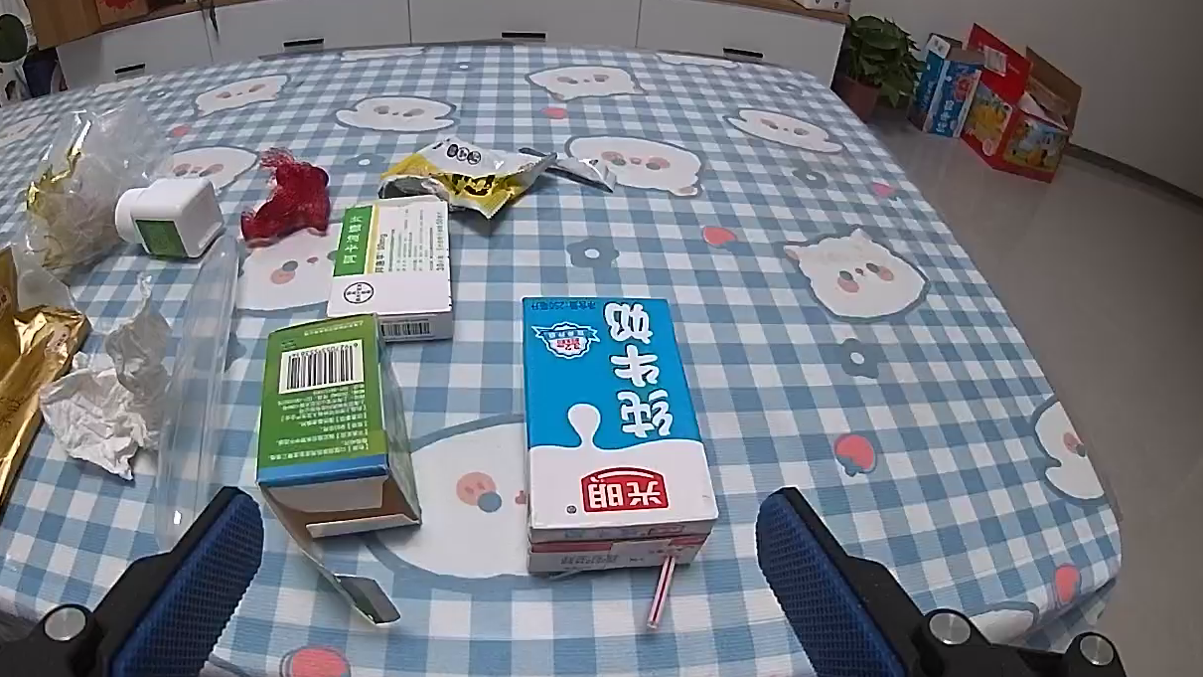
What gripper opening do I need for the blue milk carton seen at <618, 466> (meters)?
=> Roughly 0.063 meters.
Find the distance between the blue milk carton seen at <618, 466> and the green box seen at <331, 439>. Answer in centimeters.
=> 9.9 centimeters or so.
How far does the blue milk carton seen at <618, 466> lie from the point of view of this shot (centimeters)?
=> Somewhere near 20.5 centimeters.
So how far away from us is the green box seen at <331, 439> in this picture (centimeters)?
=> About 20.2 centimeters.
